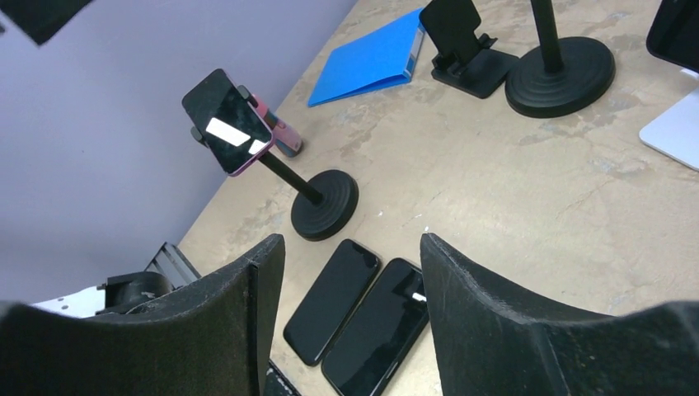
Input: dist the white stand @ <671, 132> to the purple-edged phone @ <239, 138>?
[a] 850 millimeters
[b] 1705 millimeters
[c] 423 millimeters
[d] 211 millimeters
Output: c
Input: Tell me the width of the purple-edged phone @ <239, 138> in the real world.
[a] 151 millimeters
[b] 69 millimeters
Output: b
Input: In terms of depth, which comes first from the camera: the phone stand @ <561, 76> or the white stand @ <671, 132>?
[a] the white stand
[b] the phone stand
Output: a
